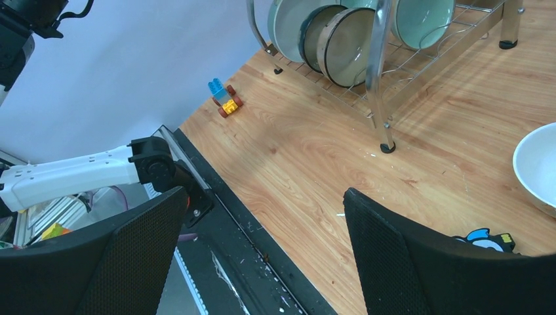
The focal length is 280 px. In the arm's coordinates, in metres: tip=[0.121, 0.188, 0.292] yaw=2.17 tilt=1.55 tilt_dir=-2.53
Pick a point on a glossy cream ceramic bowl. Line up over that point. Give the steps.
Glossy cream ceramic bowl: pixel (536, 150)
Where the gripper would land: (373, 302)
Gap right in the picture ≈ 0.217 m
Gap up in the picture ≈ 0.124 m
Picture right, in the arm's axes = (cos(yaw), sin(yaw)) = (cos(2.17), sin(2.17)) = (-0.564, 0.826)
Picture up, in the arm's axes = (-sin(yaw), cos(yaw)) = (-0.826, -0.564)
Move = gap right × picture right + gap up × picture up = 0.217 × (-0.564, 0.826) + 0.124 × (-0.826, -0.564) = (-0.225, 0.109) m
Target = tip + move = (0.121, 0.188) + (-0.225, 0.109) = (-0.104, 0.297) m
Distance to move = √((-0.225)² + 0.109²) = 0.250 m
Lined up before moving (within 0.02 m)? 0.250 ≥ 0.02, so no
